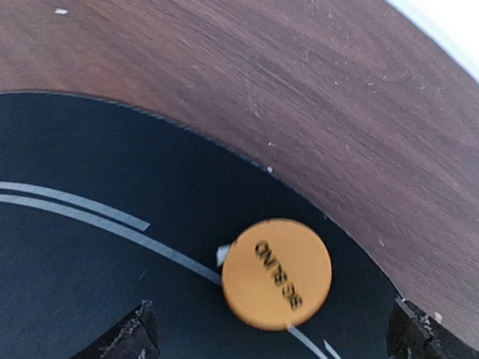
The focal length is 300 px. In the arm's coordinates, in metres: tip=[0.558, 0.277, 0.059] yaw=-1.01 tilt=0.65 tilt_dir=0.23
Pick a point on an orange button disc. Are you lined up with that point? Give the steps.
Orange button disc: pixel (276, 274)
Going straight down, the gripper lands at: (258, 301)
Offset right in the image ≈ 0.008 m
Offset up in the image ≈ 0.013 m
Image right, in the arm's axes = (cos(yaw), sin(yaw)) = (cos(-1.01), sin(-1.01)) = (0.532, -0.847)
Image up, in the arm's axes = (-sin(yaw), cos(yaw)) = (0.847, 0.532)
Move = offset right · image right + offset up · image up = 0.008 · (0.532, -0.847) + 0.013 · (0.847, 0.532) = (0.015, 0.000) m
Target = tip + move = (0.558, 0.277) + (0.015, 0.000) = (0.573, 0.277) m
Distance to move = √(0.015² + 0.000²) = 0.015 m
Lined up (within 0.02 m)? 0.015 < 0.02, so yes
